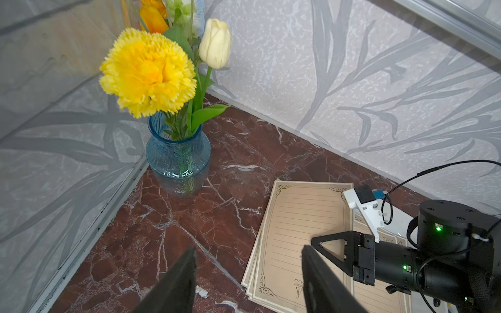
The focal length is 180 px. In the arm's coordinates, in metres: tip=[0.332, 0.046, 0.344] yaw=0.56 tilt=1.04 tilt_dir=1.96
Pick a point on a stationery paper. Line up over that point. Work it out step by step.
Stationery paper: pixel (295, 225)
Where the gripper would land: (207, 265)
Error right in the picture: about 0.181 m
Error up in the picture: about 0.073 m
Picture right, in the arm's axes = (cos(yaw), sin(yaw)) = (cos(0.56), sin(0.56)) = (0.847, 0.531)
Picture up, in the arm's axes = (-sin(yaw), cos(yaw)) = (-0.531, 0.847)
Move = error right * picture right + error up * picture up = 0.181 * (0.847, 0.531) + 0.073 * (-0.531, 0.847) = (0.115, 0.158) m
New position = tip + move = (0.332, 0.046) + (0.115, 0.158) = (0.447, 0.204) m
Distance to move = sqrt(0.115^2 + 0.158^2) = 0.195 m
Lined up to begin with (within 0.02 m)? 0.195 >= 0.02, so no
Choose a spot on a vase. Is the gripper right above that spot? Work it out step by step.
Vase: pixel (179, 162)
Where the gripper would land: (207, 265)
Error right in the picture: about -0.076 m
Error up in the picture: about 0.147 m
Picture right, in the arm's axes = (cos(yaw), sin(yaw)) = (cos(0.56), sin(0.56)) = (0.847, 0.531)
Picture up, in the arm's axes = (-sin(yaw), cos(yaw)) = (-0.531, 0.847)
Move = error right * picture right + error up * picture up = -0.076 * (0.847, 0.531) + 0.147 * (-0.531, 0.847) = (-0.142, 0.084) m
New position = tip + move = (0.332, 0.046) + (-0.142, 0.084) = (0.190, 0.130) m
Distance to move = sqrt((-0.142)^2 + 0.084^2) = 0.165 m
Lined up (within 0.02 m)? 0.165 >= 0.02, so no
